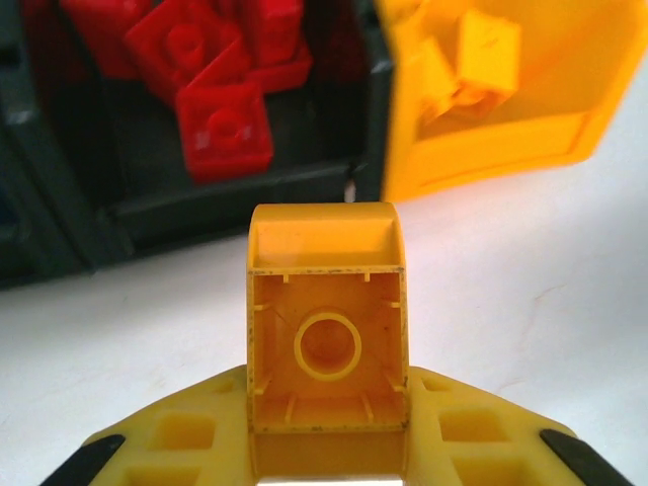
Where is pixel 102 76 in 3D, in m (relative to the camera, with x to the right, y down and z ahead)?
(-0.105, -0.078, 0.186)

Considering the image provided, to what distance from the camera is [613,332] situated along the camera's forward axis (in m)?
0.226

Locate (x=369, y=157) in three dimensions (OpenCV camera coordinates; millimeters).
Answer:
(18, -34, 159)

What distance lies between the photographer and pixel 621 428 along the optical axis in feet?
0.714

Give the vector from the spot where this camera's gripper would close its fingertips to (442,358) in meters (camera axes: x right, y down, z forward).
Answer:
(0.059, 0.025, 0.110)

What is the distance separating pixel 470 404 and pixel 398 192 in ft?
0.383

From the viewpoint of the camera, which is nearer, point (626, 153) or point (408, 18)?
point (408, 18)

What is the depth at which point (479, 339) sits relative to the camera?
0.209m

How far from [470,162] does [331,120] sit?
67 millimetres

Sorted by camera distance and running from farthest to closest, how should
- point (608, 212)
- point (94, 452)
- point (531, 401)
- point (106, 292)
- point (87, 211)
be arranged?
point (608, 212), point (531, 401), point (106, 292), point (87, 211), point (94, 452)

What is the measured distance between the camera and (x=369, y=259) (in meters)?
0.085

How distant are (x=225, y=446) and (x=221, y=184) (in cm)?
10.8

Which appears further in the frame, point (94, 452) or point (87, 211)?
point (87, 211)

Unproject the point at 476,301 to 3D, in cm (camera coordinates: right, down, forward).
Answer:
(8.1, 3.1, 21.2)

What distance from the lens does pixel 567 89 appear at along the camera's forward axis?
201 mm

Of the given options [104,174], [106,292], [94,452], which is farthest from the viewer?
[106,292]

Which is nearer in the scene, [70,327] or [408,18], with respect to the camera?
[408,18]

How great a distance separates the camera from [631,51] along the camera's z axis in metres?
0.171

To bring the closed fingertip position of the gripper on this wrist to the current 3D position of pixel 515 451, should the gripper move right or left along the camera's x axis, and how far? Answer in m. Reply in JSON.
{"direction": "right", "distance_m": 0.026}

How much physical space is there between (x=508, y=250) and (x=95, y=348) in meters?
0.213

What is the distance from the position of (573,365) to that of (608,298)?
0.151 ft

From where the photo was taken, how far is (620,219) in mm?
240

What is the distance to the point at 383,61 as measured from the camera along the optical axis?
13.5 centimetres

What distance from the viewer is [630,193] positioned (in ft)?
0.803

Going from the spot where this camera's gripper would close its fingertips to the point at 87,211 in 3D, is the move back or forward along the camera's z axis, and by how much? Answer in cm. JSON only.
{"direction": "forward", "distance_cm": 3.8}

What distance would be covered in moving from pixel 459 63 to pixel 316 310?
0.542 feet

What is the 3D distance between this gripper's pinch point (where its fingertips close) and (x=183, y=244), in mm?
91
